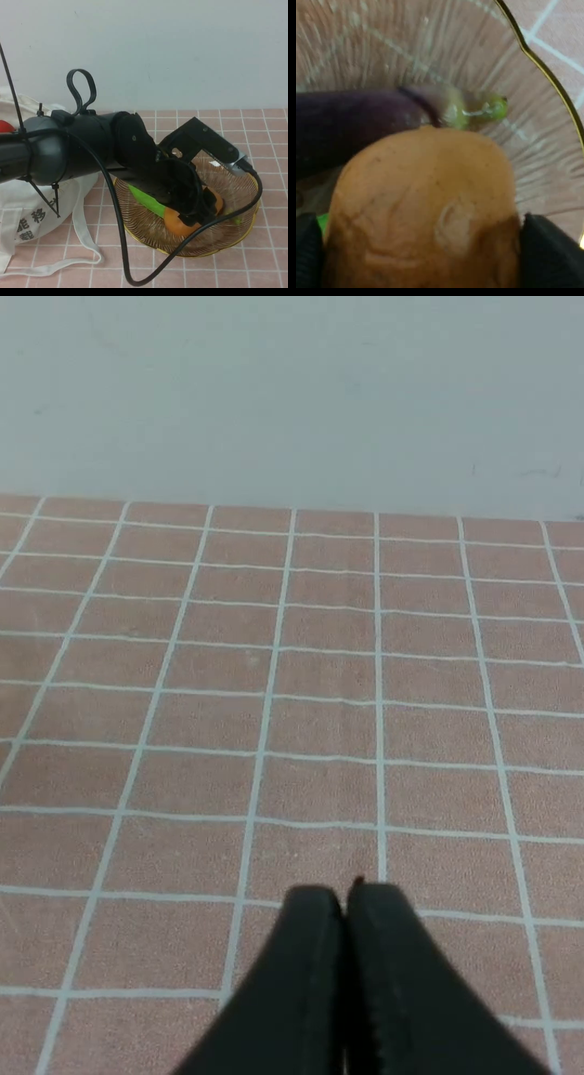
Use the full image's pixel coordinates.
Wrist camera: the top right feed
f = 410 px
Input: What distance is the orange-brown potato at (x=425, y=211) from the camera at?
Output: ~9.7 cm.
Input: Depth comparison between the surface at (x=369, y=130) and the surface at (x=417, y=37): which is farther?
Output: The surface at (x=417, y=37).
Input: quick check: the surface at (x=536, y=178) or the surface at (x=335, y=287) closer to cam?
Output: The surface at (x=335, y=287).
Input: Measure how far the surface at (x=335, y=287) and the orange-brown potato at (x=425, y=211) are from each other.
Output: ~3.0 cm.
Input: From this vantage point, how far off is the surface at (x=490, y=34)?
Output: ~19.6 cm.
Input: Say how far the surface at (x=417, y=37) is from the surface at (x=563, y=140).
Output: ~8.7 cm.
